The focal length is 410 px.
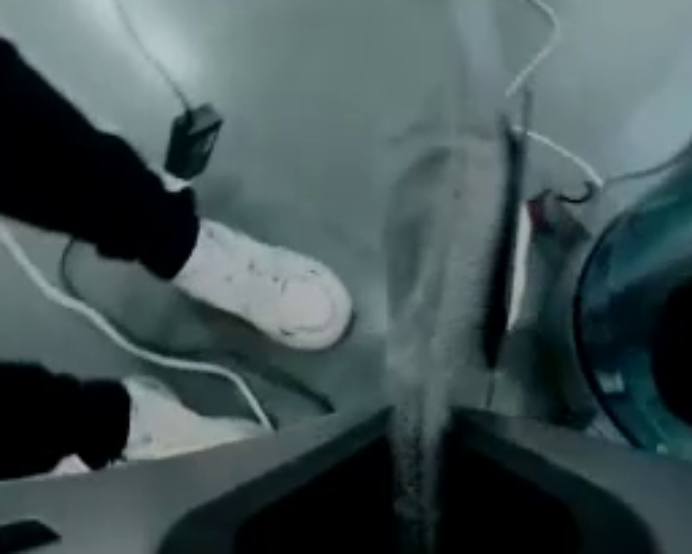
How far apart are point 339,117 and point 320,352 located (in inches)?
13.72

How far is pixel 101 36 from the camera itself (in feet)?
2.423

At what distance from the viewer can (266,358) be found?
51.2 centimetres

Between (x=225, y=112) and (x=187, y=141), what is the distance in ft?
0.683

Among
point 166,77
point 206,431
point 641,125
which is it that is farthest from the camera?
point 166,77

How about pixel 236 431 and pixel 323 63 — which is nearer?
pixel 236 431

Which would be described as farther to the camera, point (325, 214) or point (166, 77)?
point (166, 77)

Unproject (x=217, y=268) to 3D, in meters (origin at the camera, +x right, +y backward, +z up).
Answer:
(-0.136, -0.436, 0.007)

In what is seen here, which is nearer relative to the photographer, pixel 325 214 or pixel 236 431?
pixel 236 431

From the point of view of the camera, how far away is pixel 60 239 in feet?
1.954

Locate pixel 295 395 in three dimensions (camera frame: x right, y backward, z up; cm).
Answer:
(-6.1, -49.5, -14.2)

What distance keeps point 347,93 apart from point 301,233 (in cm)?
24.7

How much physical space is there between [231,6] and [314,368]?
708 mm

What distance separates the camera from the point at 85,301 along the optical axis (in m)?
0.561

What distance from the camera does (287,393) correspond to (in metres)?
0.497

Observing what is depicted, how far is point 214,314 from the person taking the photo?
1.754 feet

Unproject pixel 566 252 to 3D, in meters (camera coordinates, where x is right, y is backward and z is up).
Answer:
(0.292, -0.497, 0.026)

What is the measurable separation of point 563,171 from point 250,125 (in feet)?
1.605

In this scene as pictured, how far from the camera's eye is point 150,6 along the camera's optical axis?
0.750 m

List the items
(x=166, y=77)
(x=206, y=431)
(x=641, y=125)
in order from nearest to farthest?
(x=206, y=431), (x=641, y=125), (x=166, y=77)

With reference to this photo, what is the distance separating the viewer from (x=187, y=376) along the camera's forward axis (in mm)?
514

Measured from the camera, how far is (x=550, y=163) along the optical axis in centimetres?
53.6
